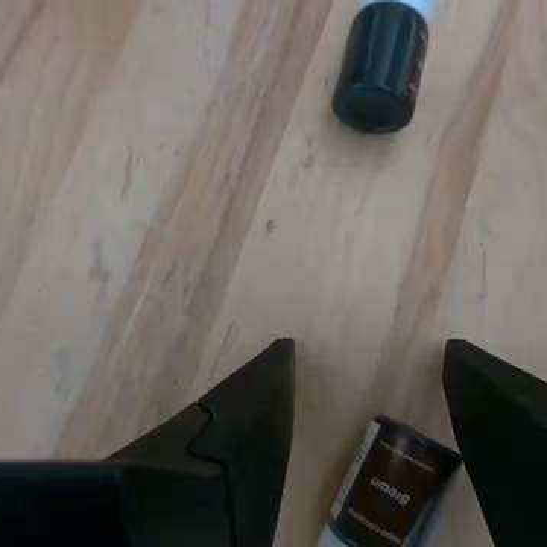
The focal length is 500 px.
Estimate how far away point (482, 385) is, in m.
0.09
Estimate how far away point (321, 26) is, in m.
0.11
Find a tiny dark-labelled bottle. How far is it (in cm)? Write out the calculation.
Pixel: (376, 91)
Edges: (344, 56), (422, 70)
Span in pixels = √((422 − 344)² + (70 − 56)²) = 79 px
Actual span ≈ 1.6 cm
Depth = focal length × actual span / span in pixels = 500 × 1.6 / 79 = 10.1 cm
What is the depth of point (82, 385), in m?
0.10
